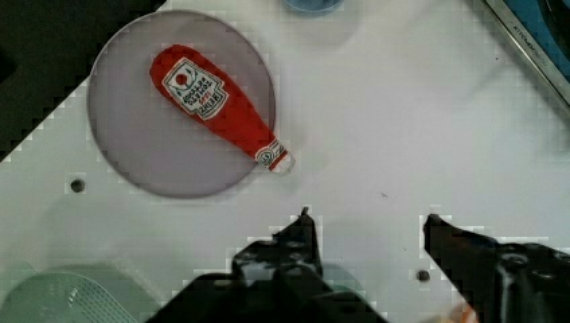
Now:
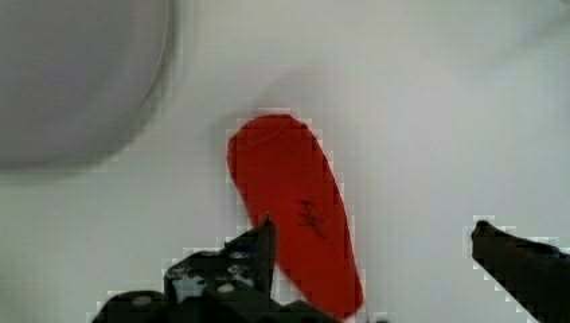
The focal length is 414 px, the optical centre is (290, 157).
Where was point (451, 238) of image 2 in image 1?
[312, 165]
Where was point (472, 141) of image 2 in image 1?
[317, 114]
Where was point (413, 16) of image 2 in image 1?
[278, 52]
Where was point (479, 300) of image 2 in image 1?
[329, 193]
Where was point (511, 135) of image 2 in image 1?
[337, 108]
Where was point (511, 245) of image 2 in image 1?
on the gripper
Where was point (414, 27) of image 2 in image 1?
[279, 58]
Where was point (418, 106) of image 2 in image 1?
[287, 99]
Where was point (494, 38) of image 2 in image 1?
[322, 57]
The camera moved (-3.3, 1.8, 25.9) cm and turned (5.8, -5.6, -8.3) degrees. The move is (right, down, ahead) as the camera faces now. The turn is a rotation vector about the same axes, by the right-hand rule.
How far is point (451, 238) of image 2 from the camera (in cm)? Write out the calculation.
Same point in image 1: (312, 165)
Lens distortion: small
Without the rotation = (312, 165) rotated by (-5.8, 5.6, 8.3) degrees = (349, 213)
Parallax in x = 349 − 451 = -102 px
Pixels from centre = 349 − 290 = 59 px
Depth = (focal length × move right − pixels from centre × move ahead) / parallax = (414 × (-3.3) − 59 × 25.9) / (-102) = (-1366.2 − 1528.1) / (-102) = -2894.3 / (-102) = 28.4 cm
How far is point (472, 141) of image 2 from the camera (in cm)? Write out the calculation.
Same point in image 1: (317, 114)
Lens distortion: small
Without the rotation = (317, 114) rotated by (-5.8, 5.6, 8.3) degrees = (361, 163)
Parallax in x = 361 − 472 = -111 px
Pixels from centre = 361 − 290 = 71 px
Depth = (focal length × move right − pixels from centre × move ahead) / parallax = (414 × (-3.3) − 71 × 25.9) / (-111) = (-1366.2 − 1838.9) / (-111) = -3205.1 / (-111) = 28.9 cm
